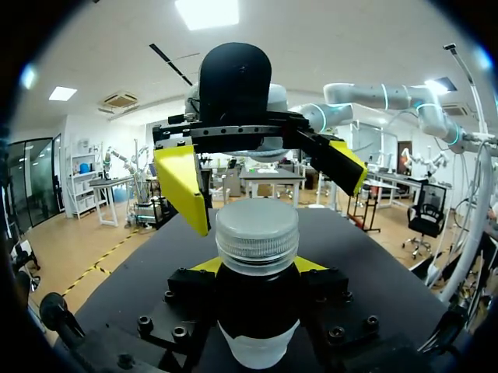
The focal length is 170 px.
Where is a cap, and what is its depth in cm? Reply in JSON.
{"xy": [257, 228], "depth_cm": 7.4}
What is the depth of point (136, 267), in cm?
28.7
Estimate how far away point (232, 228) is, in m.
0.07
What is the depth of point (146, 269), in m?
0.29
